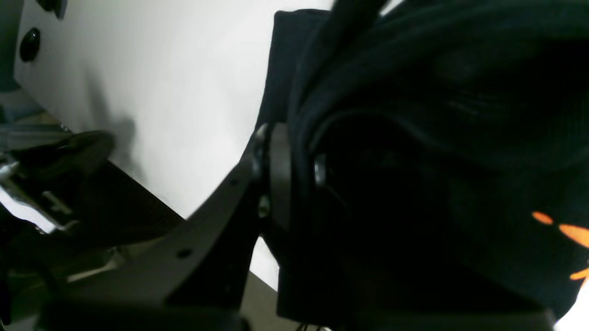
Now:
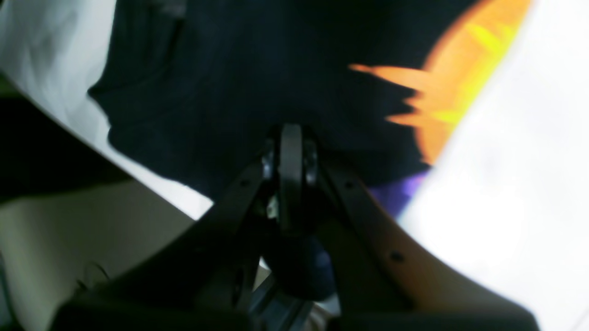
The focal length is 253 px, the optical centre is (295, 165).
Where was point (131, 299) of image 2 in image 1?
on the gripper
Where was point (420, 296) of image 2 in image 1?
on the gripper
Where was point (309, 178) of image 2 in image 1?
on the gripper
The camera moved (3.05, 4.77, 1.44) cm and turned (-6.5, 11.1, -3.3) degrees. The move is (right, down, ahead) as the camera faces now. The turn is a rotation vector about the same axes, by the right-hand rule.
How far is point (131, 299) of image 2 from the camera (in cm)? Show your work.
Match in image 1: it moves with the camera, so can't triangulate
Depth by eye ≈ 4.7 cm
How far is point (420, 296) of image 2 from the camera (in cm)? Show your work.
Match in image 1: it moves with the camera, so can't triangulate
Depth by eye ≈ 4.8 cm
